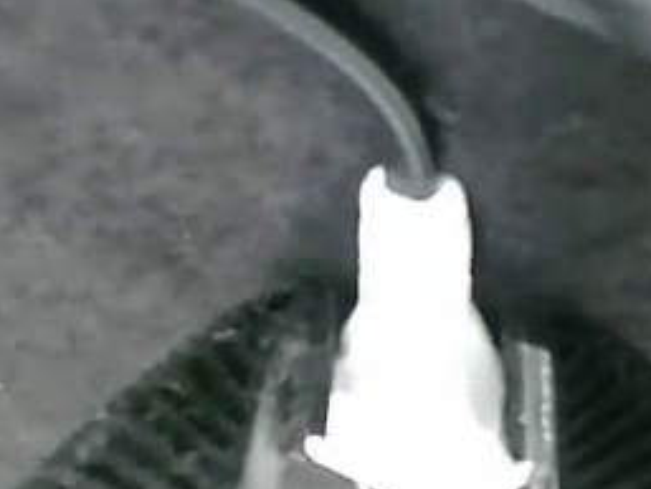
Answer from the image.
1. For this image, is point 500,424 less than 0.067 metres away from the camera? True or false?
false
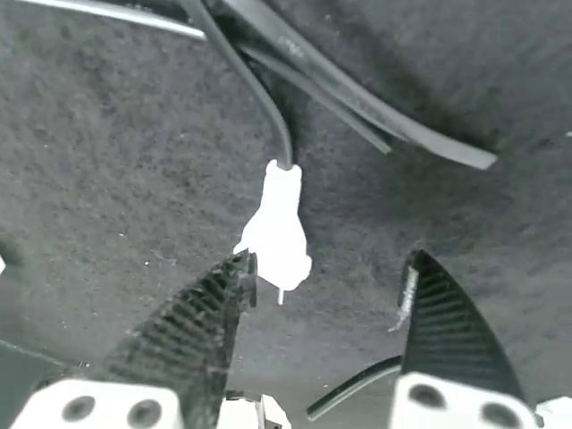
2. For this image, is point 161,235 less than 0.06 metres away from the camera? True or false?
false
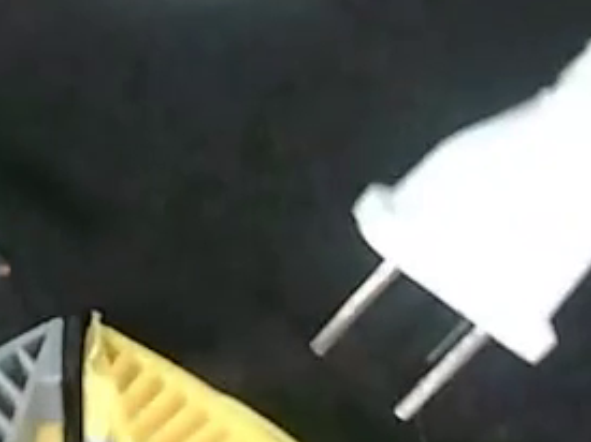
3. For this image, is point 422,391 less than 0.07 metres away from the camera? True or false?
false
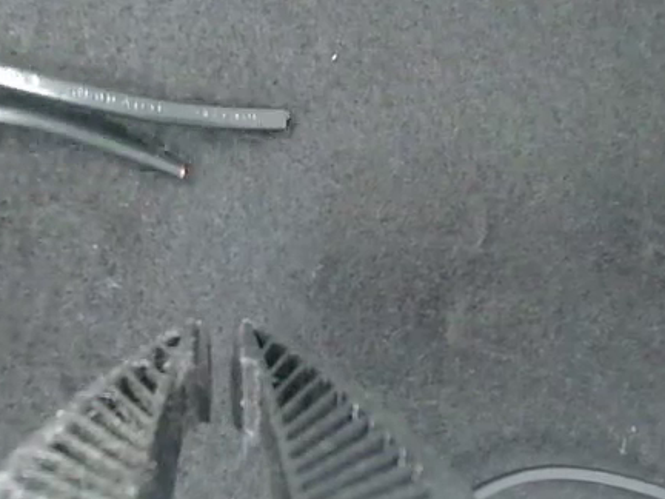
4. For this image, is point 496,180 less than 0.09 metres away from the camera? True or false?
false
